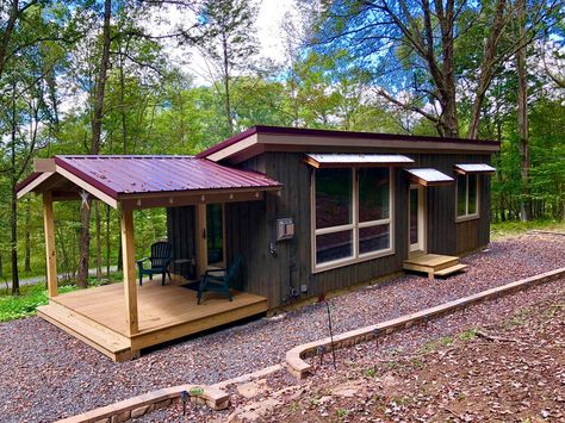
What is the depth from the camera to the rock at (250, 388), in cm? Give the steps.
Edges: (238, 392), (267, 386)
Real size across the view ≈ 27.8 cm
Apparent size = √((267 - 238)² + (392 - 386)²) = 30 px
Focal length ≈ 410 px
Depth = focal length · real size / apparent size = 410 · 27.8 / 30 = 379.9 cm
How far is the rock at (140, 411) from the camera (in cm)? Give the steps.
Edges: (130, 415), (148, 408)
Real size across the view ≈ 16.9 cm
Apparent size = √((148 - 130)² + (415 - 408)²) = 19 px
Depth = focal length · real size / apparent size = 410 · 16.9 / 19 = 364.7 cm
